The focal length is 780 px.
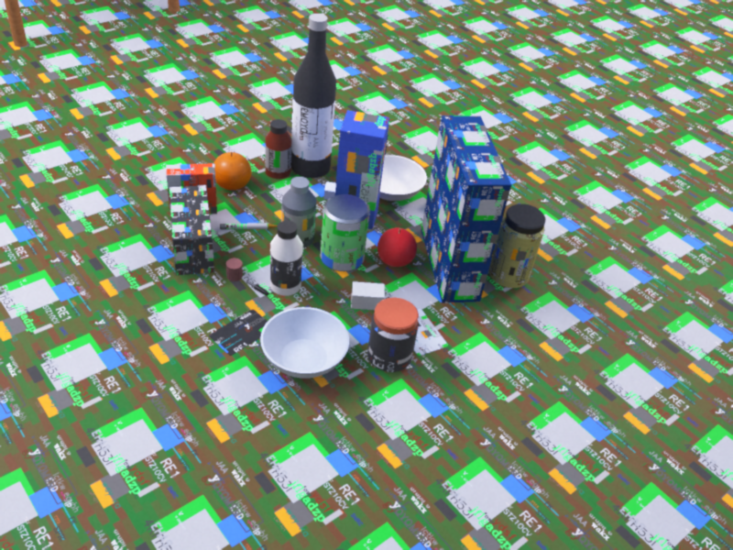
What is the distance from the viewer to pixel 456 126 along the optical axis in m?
1.201

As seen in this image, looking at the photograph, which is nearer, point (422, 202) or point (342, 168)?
point (342, 168)

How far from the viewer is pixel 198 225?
1.222 m

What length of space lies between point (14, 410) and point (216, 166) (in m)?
0.550

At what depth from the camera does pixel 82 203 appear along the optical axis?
4.437ft

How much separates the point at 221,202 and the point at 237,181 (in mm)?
49

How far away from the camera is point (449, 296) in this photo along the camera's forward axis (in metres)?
1.245

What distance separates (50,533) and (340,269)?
1.911 ft

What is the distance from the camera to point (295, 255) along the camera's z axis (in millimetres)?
1181

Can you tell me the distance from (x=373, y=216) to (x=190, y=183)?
0.316 meters

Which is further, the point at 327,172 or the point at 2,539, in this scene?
the point at 327,172

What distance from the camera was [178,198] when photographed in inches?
49.89

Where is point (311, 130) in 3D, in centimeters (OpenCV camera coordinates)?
(-9.8, -26.0, 139.7)

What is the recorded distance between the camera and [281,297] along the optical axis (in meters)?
1.230

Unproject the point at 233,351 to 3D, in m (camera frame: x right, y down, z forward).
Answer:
(-0.196, 0.112, 1.138)

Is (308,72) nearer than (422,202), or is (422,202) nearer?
(308,72)

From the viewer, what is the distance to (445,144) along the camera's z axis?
1203 mm
